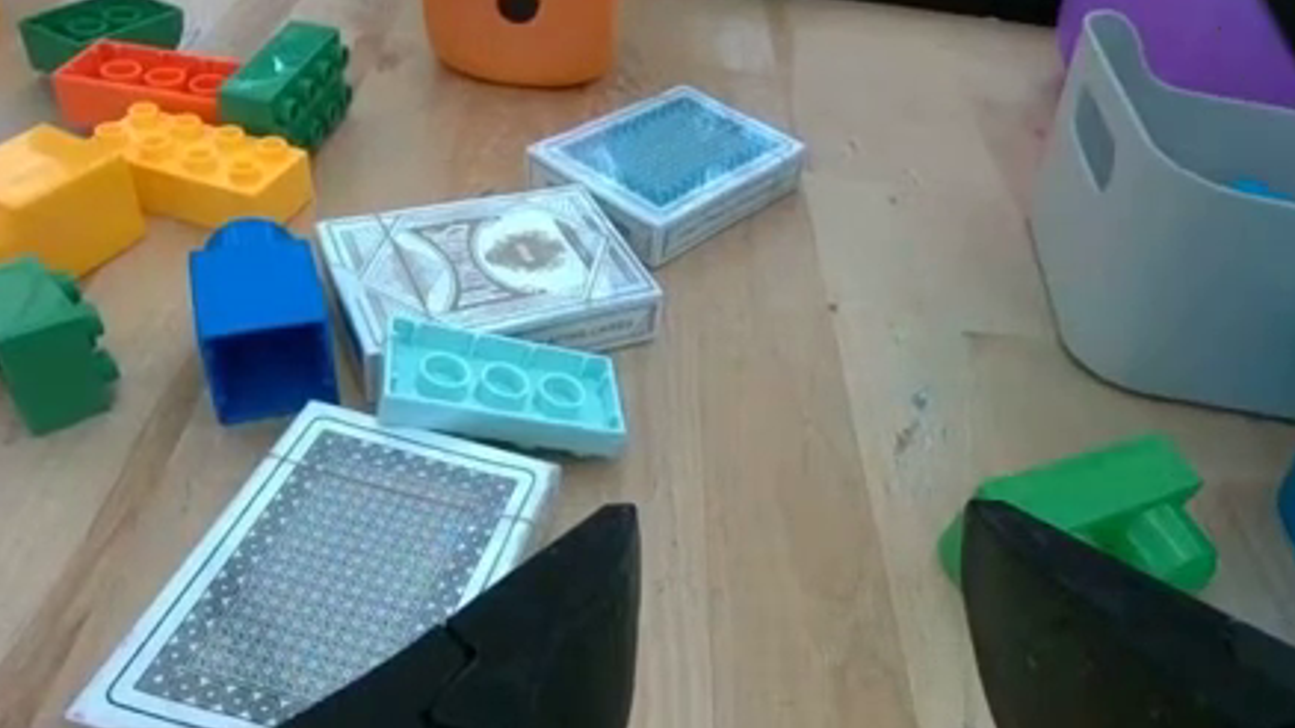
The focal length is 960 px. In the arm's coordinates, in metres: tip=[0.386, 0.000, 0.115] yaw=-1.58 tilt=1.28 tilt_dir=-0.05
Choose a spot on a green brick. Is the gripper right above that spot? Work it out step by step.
Green brick: at (34, 321)
Where the gripper would land: below the image
Offset right in the image ~ -0.167 m
Offset up in the image ~ 0.115 m
Image right, in the arm's axes = (cos(yaw), sin(yaw)) = (cos(-1.58), sin(-1.58)) = (-0.009, -1.000)
Image up, in the arm's axes = (-sin(yaw), cos(yaw)) = (1.000, -0.009)
Move = offset right * image right + offset up * image up = -0.167 * (-0.009, -1.000) + 0.115 * (1.000, -0.009) = (0.117, 0.166) m
New position = tip + move = (0.386, 0.000) + (0.117, 0.166) = (0.503, 0.166) m
Length of the move = sqrt(0.117**2 + 0.166**2) = 0.203 m
Lined up (within 0.02 m)? 0.203 >= 0.02, so no
